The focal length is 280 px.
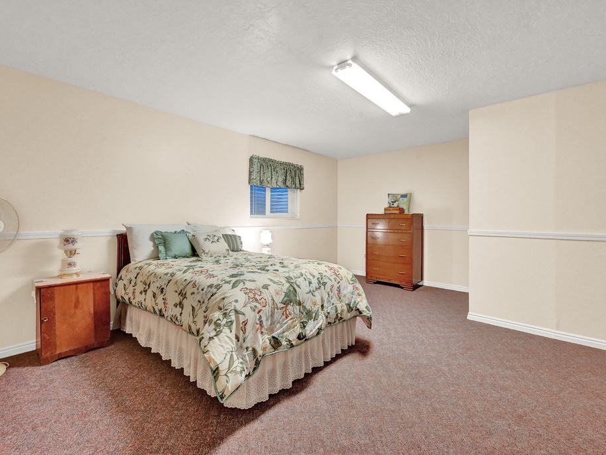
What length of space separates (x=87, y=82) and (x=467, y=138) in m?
4.94

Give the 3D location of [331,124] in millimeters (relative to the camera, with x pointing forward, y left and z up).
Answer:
(3809, -382, 1394)

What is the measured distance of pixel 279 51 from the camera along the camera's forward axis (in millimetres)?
2156

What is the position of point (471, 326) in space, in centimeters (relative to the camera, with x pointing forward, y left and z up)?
(310, -183, -107)

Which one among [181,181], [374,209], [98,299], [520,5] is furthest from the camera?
[374,209]

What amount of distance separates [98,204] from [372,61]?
9.56 feet

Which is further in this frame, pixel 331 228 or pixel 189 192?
pixel 331 228

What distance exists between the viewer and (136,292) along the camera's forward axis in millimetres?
2475

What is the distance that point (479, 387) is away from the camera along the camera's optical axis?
6.42 feet

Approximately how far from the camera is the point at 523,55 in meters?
2.23

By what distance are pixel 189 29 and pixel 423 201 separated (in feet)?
14.1

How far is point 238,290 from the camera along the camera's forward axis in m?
1.77

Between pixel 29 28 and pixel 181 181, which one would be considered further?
pixel 181 181

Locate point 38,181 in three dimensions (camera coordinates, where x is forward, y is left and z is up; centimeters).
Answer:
(245, 236, 41)

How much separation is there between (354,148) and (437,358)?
12.2 ft

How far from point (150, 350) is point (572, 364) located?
11.6 feet

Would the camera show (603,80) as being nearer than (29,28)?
No

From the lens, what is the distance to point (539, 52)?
218 cm

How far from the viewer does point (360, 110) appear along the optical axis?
11.0 ft

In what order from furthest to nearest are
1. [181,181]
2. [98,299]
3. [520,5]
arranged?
[181,181], [98,299], [520,5]

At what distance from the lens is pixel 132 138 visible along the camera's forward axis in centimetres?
305

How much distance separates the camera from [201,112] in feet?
10.9

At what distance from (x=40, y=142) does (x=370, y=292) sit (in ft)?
14.3
